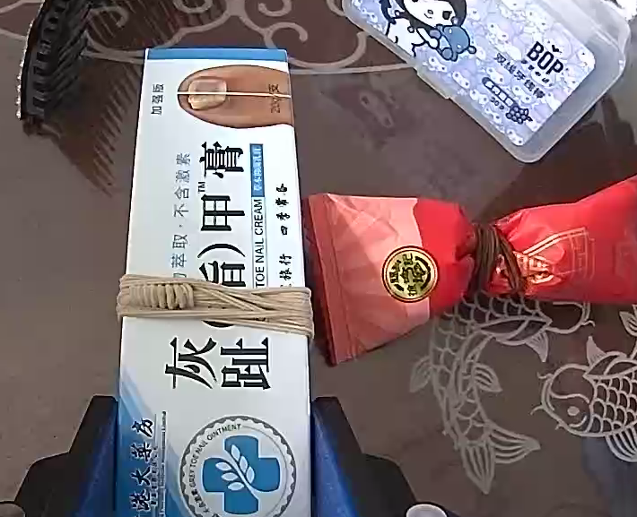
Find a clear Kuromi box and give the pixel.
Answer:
(487,18)

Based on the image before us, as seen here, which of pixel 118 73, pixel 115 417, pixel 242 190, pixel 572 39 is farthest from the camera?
pixel 118 73

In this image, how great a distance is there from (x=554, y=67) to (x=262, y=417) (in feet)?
0.435

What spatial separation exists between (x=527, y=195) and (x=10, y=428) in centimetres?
17.9

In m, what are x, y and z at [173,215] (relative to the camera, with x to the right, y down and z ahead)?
(-0.031, -0.009, 0.116)

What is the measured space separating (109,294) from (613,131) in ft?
0.696

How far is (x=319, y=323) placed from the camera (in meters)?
0.146

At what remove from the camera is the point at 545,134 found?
0.172 meters

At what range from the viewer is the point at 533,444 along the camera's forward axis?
155 millimetres

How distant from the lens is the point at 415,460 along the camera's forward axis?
144 mm

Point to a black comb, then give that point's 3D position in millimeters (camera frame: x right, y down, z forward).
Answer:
(65, 18), at (-70, -71, 136)

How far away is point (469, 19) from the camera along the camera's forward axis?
0.527 ft

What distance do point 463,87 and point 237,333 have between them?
12.2 centimetres

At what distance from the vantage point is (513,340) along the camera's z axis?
0.541ft

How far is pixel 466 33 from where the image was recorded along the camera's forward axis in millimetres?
165

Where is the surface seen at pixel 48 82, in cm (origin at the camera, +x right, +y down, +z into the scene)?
(-7.9, -5.4, 14.5)

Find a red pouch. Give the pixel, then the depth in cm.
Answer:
[475,261], 14.5 cm

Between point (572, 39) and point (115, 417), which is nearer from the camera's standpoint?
point (115, 417)

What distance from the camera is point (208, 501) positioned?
9.9cm

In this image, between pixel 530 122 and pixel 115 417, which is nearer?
pixel 115 417
